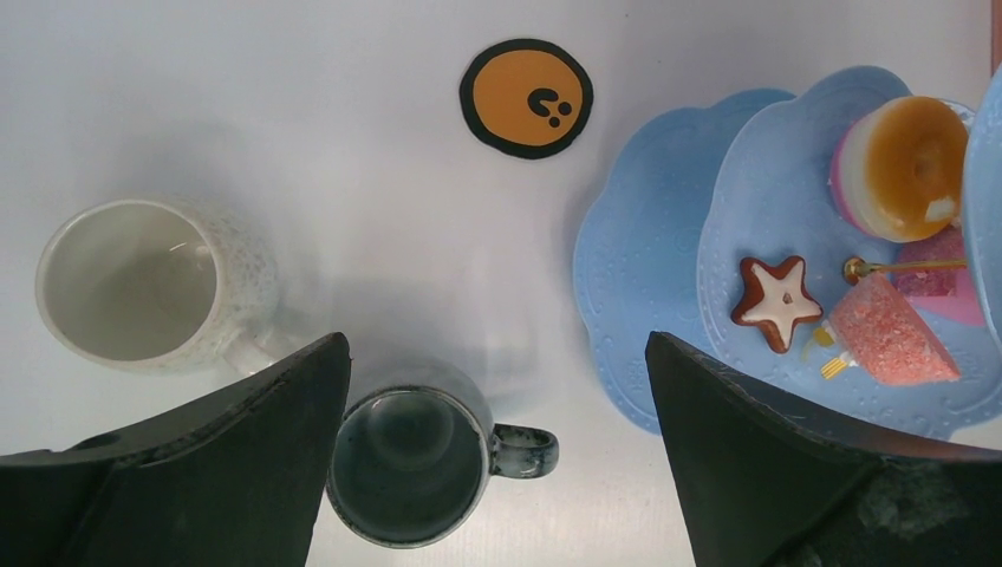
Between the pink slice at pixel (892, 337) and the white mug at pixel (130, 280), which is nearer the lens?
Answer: the pink slice
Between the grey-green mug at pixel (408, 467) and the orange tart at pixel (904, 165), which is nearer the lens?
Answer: the orange tart
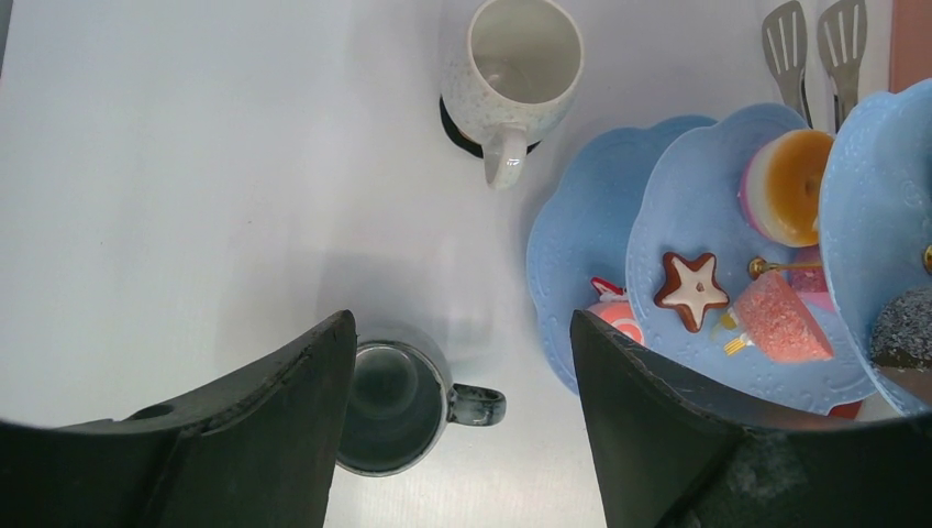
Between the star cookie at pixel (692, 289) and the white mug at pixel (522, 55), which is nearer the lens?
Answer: the star cookie
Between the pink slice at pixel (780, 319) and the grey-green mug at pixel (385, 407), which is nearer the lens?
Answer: the pink slice
